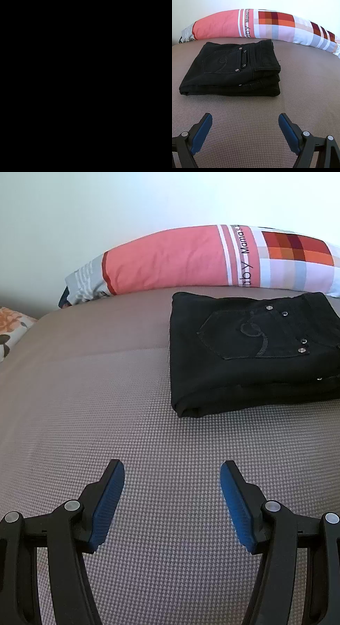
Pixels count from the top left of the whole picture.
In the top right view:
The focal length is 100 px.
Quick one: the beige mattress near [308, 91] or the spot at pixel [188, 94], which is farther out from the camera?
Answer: the beige mattress near [308, 91]
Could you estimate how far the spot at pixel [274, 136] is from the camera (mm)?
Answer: ~159 millimetres
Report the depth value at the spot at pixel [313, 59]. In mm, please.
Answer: ~358 millimetres
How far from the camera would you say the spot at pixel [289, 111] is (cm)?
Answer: ~19.5 centimetres
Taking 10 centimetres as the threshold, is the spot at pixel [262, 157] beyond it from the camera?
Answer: yes
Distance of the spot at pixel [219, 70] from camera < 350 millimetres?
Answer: yes
